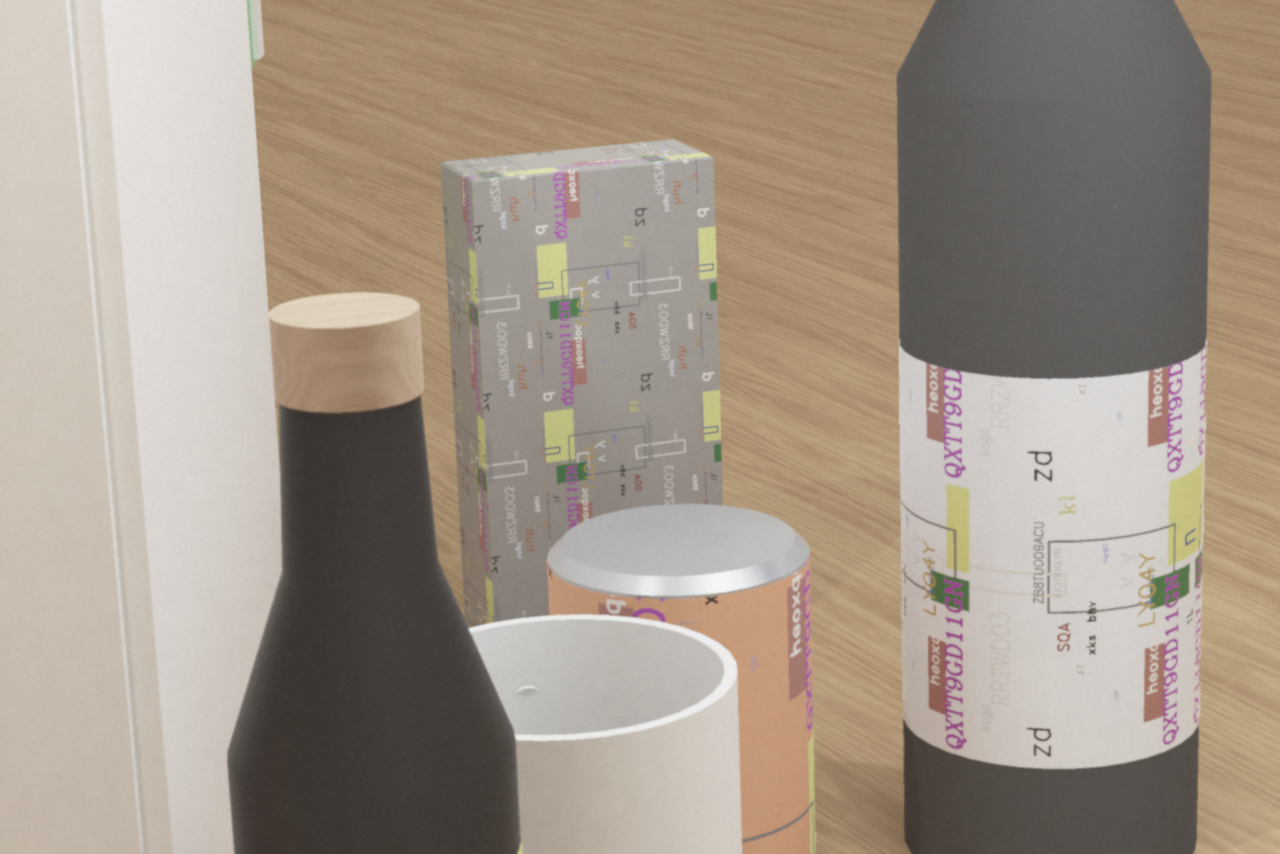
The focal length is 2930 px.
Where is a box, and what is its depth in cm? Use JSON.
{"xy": [577, 351], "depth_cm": 98.5}
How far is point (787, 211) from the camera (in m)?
1.797
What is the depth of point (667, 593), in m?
0.791
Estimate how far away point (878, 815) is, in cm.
90.8
